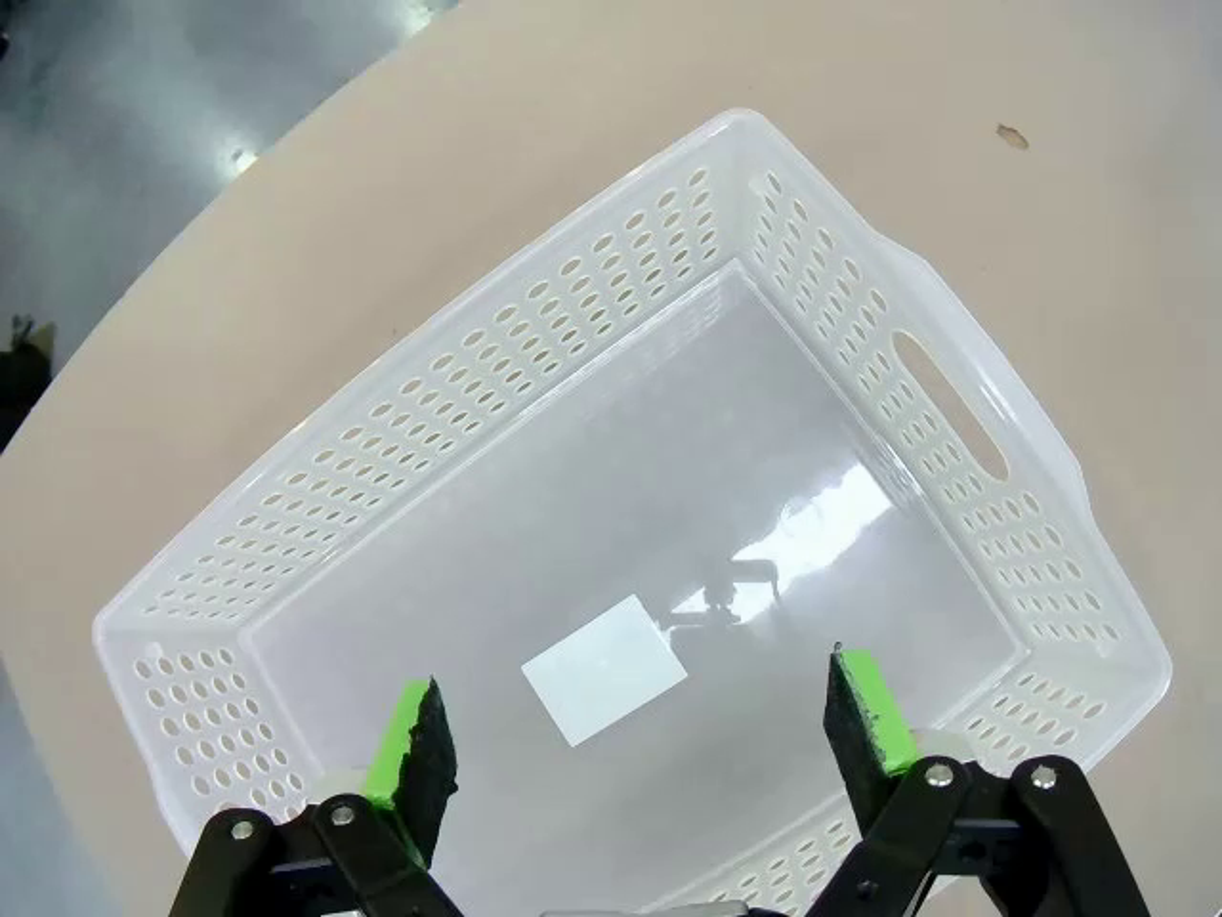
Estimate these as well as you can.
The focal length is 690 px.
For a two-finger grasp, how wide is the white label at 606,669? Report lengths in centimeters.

It measures about 3.6 centimeters.

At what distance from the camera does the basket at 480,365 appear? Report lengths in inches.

Around 8.4 inches.

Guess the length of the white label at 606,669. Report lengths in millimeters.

51 millimeters.

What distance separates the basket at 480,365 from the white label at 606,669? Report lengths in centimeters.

Close to 11.3 centimeters.

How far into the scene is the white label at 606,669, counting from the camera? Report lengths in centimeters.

The white label at 606,669 sits about 23.9 centimeters away.

